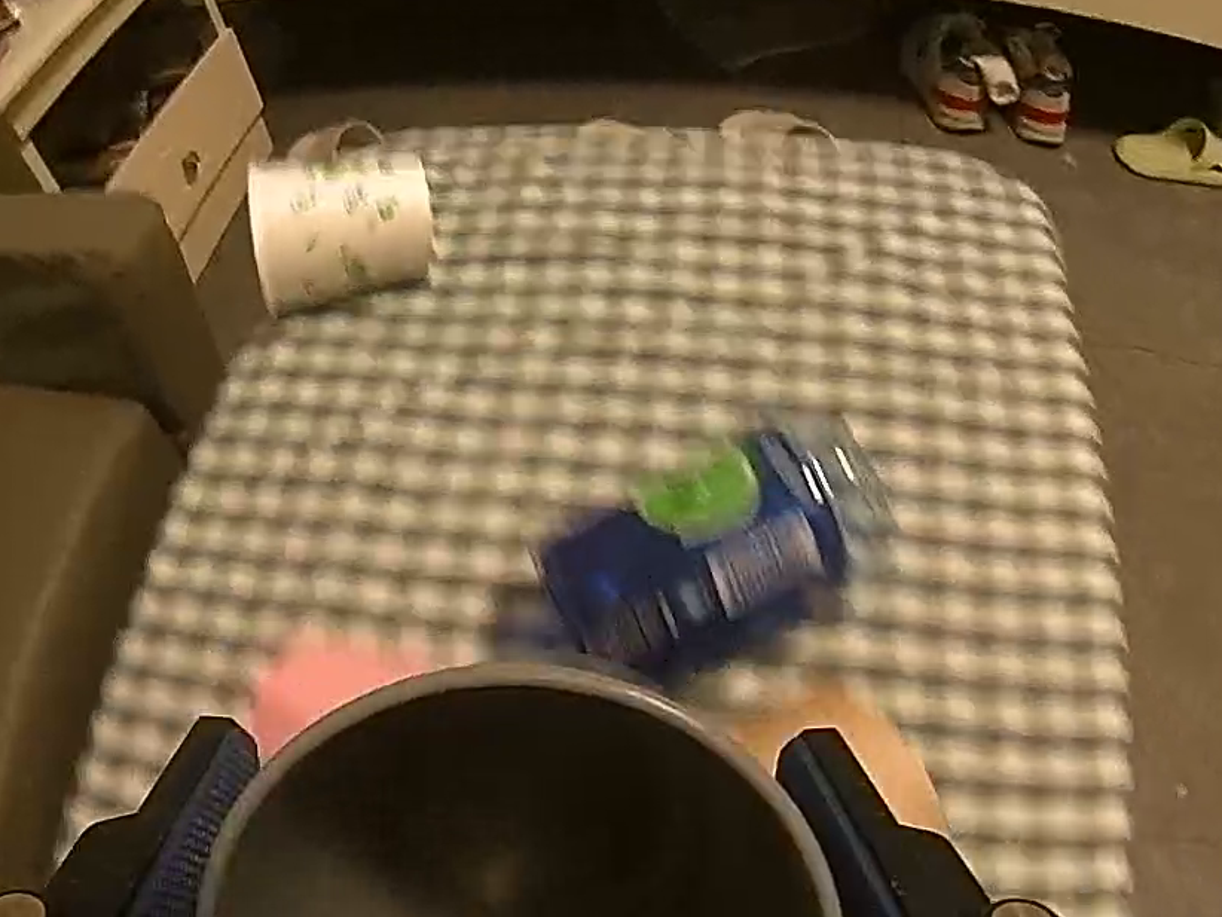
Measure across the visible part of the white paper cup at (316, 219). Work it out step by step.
Real span ~ 8.2 cm
Endpoints: (250, 233), (431, 196)
Apparent span = sqrt((431 - 250)**2 + (233 - 196)**2) = 185 px
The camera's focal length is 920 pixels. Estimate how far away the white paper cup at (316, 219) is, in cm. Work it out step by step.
Distance = focal length * real span / apparent span = 920 * 8.2 / 185 = 40.8 cm
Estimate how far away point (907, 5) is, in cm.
124.0
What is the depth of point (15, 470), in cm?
68.3
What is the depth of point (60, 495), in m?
0.662
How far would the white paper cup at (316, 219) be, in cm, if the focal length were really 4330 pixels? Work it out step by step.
Distance = focal length * real span / apparent span = 4330 * 8.2 / 185 = 191.9 cm
